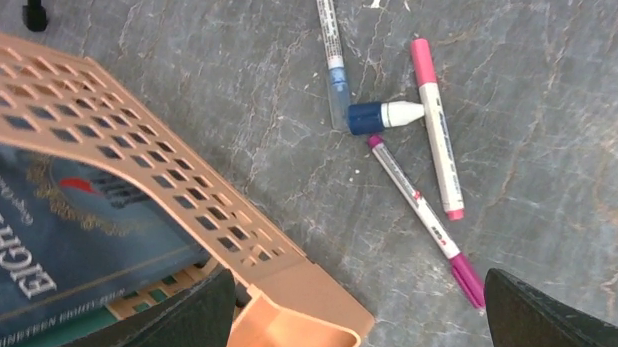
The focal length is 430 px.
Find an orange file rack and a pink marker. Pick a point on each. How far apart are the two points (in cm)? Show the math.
Orange file rack: at (29, 98), depth ≈ 24.9 cm
Pink marker: at (421, 54), depth ≈ 28.6 cm
Difference in the image plane ≈ 23.6 cm
Depth difference = 28.6 - 24.9 = 3.7 cm
Distance = sqrt(difference in the image plane^2 + depth difference^2) = sqrt(23.6^2 + 3.7^2) = 23.9 cm
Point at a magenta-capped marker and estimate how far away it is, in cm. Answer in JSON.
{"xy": [468, 279], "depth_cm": 29.2}
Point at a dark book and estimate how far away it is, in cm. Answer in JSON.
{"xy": [56, 239], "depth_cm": 23.6}
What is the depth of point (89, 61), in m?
0.36
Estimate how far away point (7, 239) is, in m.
0.22
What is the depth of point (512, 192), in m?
0.29
